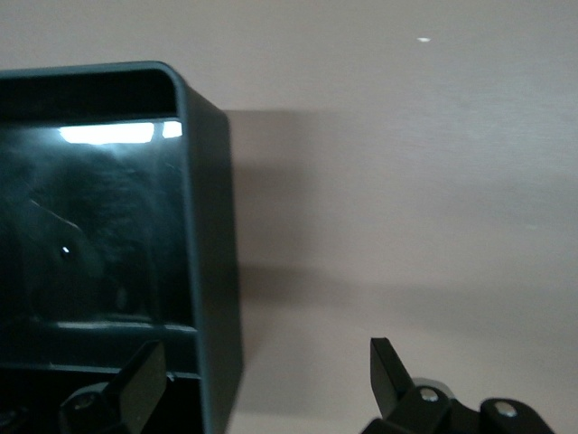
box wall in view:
yep
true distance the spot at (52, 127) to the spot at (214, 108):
15.0 centimetres
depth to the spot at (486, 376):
27.1 centimetres
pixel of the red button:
no red button visible
